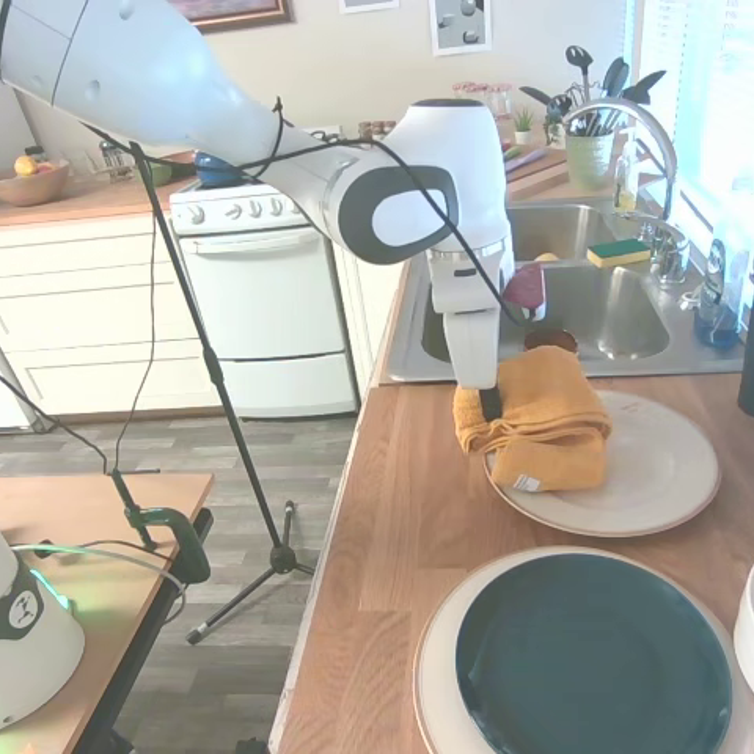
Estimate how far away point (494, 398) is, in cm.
69.9
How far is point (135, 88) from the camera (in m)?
0.42
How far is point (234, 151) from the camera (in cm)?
56.6
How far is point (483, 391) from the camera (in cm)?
69.5
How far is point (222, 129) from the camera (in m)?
0.54
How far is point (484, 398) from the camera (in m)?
0.70
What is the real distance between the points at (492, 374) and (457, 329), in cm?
5.5
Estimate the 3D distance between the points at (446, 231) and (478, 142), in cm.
8.2
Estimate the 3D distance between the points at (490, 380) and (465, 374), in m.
0.03
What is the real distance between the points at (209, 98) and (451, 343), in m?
0.29
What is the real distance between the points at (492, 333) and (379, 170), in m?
0.18
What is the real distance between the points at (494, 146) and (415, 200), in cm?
9.5
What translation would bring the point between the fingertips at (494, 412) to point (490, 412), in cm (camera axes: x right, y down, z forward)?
-0.5, -0.1, -1.2
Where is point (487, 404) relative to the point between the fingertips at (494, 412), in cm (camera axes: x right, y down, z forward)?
-1.0, -1.0, -2.0
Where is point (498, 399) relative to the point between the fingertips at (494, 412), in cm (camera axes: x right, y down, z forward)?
0.2, -1.6, -2.7
